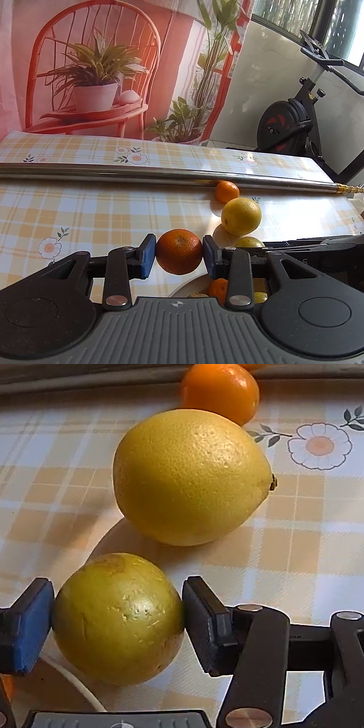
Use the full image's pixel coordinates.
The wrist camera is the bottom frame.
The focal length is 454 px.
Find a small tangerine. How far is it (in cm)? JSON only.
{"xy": [221, 390], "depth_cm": 21.1}
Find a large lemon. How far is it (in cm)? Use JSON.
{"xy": [189, 476], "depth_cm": 16.0}
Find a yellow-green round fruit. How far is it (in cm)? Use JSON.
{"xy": [118, 618], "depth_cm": 11.9}
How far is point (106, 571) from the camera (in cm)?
12.8
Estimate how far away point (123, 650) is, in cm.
11.8
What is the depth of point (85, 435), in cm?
26.6
